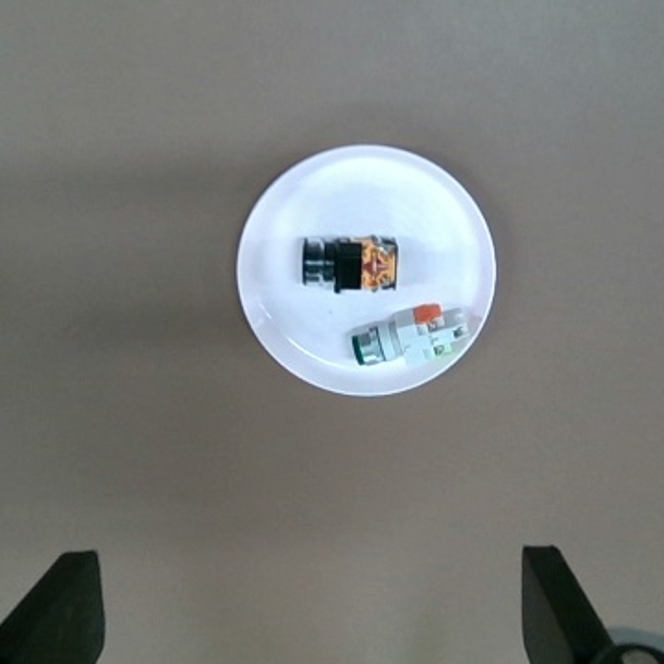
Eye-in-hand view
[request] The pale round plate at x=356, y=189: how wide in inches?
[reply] 7.3
